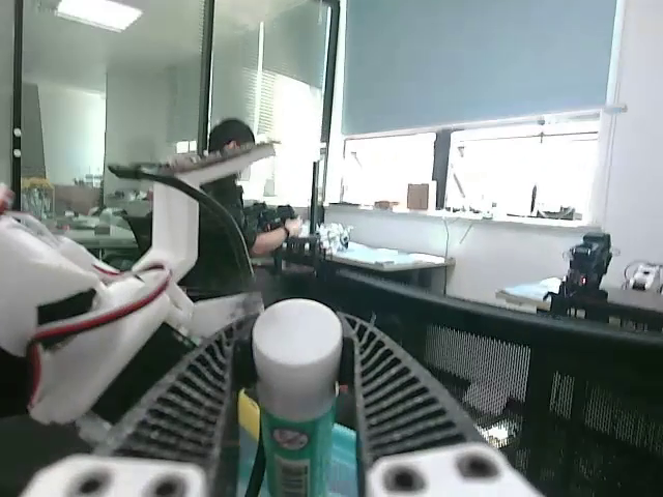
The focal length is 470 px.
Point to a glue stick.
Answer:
(297, 393)

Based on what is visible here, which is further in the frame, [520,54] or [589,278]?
[520,54]

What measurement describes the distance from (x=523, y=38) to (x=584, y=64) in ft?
1.061

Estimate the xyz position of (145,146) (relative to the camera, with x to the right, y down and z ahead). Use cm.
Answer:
(-115.4, -61.0, 279.2)

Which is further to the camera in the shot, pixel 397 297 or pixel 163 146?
pixel 163 146

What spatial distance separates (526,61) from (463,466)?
2395mm

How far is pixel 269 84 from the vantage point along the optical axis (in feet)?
10.236

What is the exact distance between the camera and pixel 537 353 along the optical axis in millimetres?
452

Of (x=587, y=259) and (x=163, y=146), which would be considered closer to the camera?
(x=587, y=259)

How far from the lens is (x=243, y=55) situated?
3010 millimetres

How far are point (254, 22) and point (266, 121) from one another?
2.019 ft

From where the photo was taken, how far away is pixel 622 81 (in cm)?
189.6

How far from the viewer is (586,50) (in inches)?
76.71

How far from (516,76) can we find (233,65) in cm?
174.2

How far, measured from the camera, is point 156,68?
276.2 cm

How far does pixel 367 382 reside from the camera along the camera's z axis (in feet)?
0.329

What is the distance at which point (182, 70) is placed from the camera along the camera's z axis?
111.79 inches

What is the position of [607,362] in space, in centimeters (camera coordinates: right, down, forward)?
(23.8, 10.1, 41.6)
